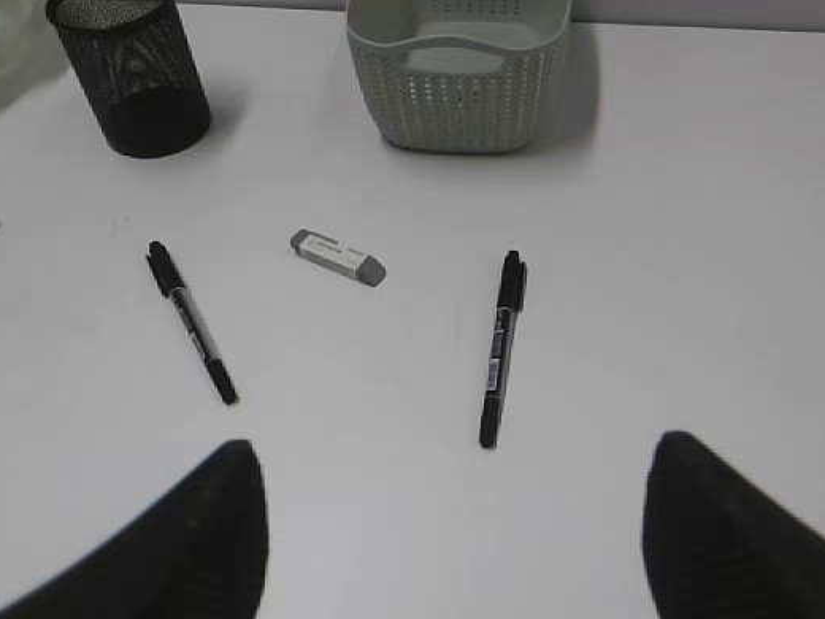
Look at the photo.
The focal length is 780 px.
- distance camera the pen
(in cm) Format: JSON
- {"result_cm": 44}
- How much do the fingers need to go left or right to get in line with the pen? (in cm) Format: JSON Use signs: + is right.
- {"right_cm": 3}
